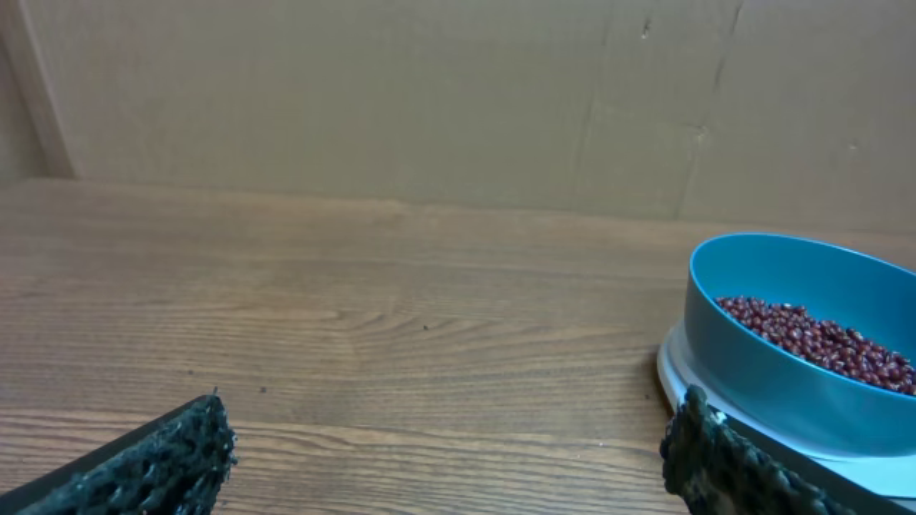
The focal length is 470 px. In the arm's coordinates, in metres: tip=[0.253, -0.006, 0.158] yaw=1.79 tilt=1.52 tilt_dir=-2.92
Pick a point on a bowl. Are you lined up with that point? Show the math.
Bowl: at (816, 405)
Spot straight below the gripper: below the picture
Error right in the picture: about 0.188 m
Error up in the picture: about 0.102 m
Picture right, in the arm's axes = (cos(yaw), sin(yaw)) = (cos(1.79), sin(1.79)) = (-0.217, 0.976)
Picture up, in the arm's axes = (-sin(yaw), cos(yaw)) = (-0.976, -0.217)
Move = error right * picture right + error up * picture up = 0.188 * (-0.217, 0.976) + 0.102 * (-0.976, -0.217) = (-0.140, 0.161) m
New position = tip + move = (0.253, -0.006) + (-0.140, 0.161) = (0.113, 0.155) m
Distance to move = sqrt((-0.140)^2 + 0.161^2) = 0.213 m
Lined up (within 0.02 m)? 0.213 >= 0.02, so no
